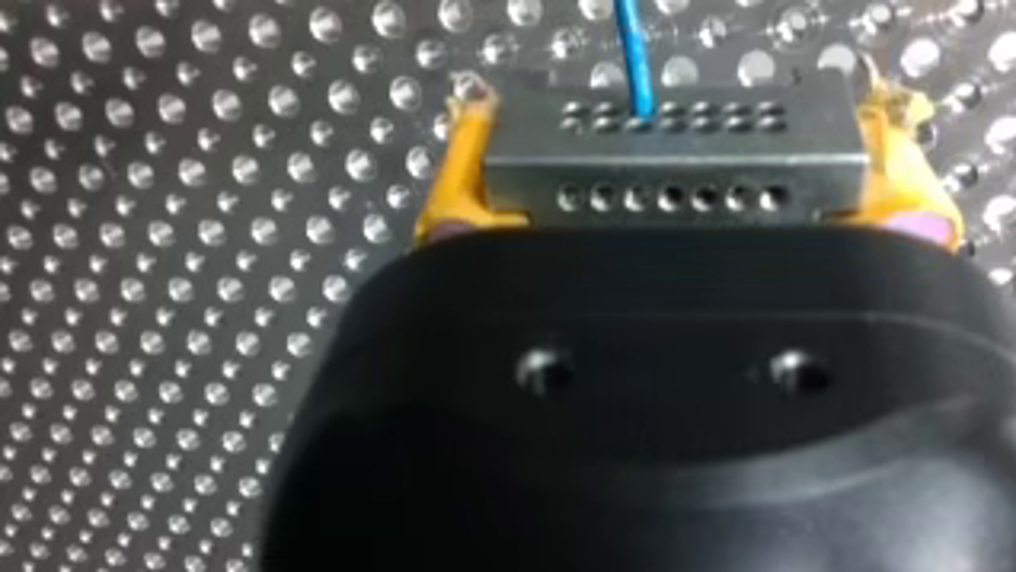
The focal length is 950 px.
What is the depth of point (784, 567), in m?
0.065
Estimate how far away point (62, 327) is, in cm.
34.9
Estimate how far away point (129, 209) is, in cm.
32.0
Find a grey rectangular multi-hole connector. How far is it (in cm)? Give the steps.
Location: (746, 154)
Edges: (486, 162), (862, 146)
Apparent size = sqrt((862 - 486)**2 + (162 - 146)**2) = 376 px
Actual size ~ 4.8 cm
Distance from the camera = focal length * actual size / apparent size = 950 * 4.8 / 376 = 12.1 cm
